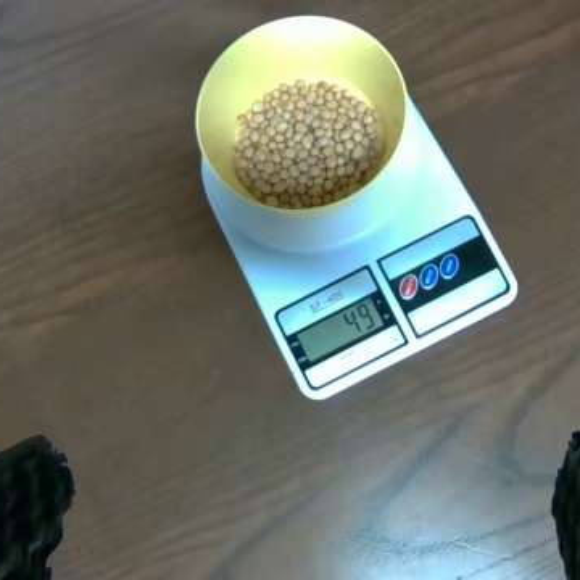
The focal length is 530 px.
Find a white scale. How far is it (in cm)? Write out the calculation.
Position in the image: (361, 303)
Opposite edges: (258, 302), (469, 196)
Size in the image = sqrt((469 - 258)**2 + (302 - 196)**2) = 236 px
True size ~ 15.1 cm
Depth = focal length * true size / size in the image = 530 * 15.1 / 236 = 33.9 cm
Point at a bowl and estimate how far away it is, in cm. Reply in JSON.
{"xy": [314, 49], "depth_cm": 31.5}
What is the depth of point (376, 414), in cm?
33.3
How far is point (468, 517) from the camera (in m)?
0.316
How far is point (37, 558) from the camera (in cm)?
9.1
